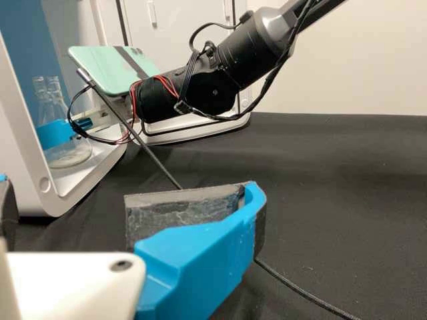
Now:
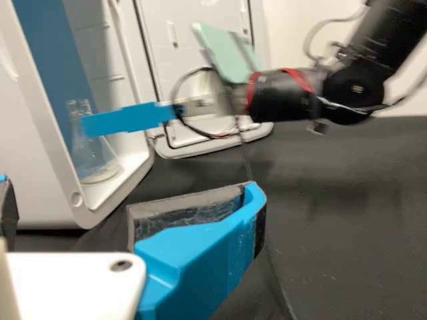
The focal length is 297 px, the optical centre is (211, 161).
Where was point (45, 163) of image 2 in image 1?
[11, 145]
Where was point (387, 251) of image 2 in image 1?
[360, 243]
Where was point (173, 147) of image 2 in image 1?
[148, 134]
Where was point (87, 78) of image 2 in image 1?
[57, 54]
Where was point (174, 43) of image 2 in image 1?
[153, 23]
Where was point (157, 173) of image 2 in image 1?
[131, 160]
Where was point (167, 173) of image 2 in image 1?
[142, 160]
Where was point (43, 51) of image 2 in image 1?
[9, 20]
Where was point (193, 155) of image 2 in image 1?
[169, 142]
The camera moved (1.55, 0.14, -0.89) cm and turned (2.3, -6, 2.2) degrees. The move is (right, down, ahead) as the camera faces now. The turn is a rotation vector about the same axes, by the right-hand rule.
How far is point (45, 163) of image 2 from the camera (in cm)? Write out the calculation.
Same point in image 1: (11, 145)
Lens distortion: small
Without the rotation = (11, 145) rotated by (-2.3, 6, -2.2) degrees = (53, 164)
Shift in x = 53 - 45 = 8 px, too small to triangulate
Estimated depth: about 37.1 cm
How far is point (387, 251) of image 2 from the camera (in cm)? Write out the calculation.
Same point in image 1: (360, 243)
Lens distortion: too large to triangulate
Estimated depth: about 30.3 cm
